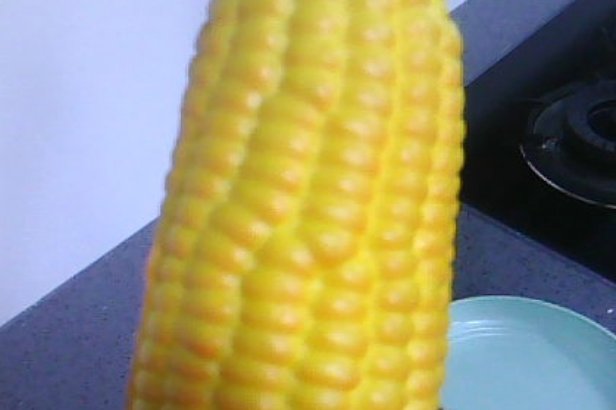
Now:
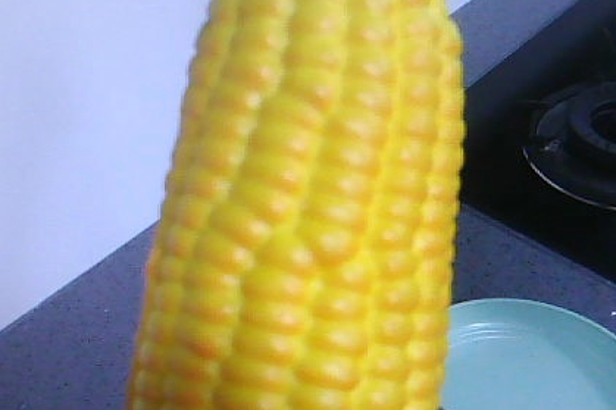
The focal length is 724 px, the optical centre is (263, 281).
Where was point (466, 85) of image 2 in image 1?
[465, 85]
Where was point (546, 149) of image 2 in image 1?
[543, 147]
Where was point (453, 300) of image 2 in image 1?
[452, 299]
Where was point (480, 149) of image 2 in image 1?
[477, 147]
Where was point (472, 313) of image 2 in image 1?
[470, 311]
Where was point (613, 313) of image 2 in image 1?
[609, 311]
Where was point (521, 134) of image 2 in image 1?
[518, 133]
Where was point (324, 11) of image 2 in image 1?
moved
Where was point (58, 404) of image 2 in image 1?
[55, 402]
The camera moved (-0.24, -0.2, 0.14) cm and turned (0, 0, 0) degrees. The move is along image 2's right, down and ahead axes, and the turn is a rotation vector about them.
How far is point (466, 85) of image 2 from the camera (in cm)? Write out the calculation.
In image 1: (465, 85)
Lens distortion: small
Corrected for the turn = (465, 85) rotated by (0, 0, 0) degrees = (465, 85)
Disparity in x = 465 - 466 = -1 px, too small to triangulate
Estimated depth ≈ 76.9 cm
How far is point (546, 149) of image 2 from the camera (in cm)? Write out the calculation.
In image 1: (543, 147)
Lens distortion: small
Corrected for the turn = (543, 147) rotated by (0, 0, 0) degrees = (543, 147)
Disparity in x = 543 - 546 = -3 px, too small to triangulate
Estimated depth ≈ 67.8 cm
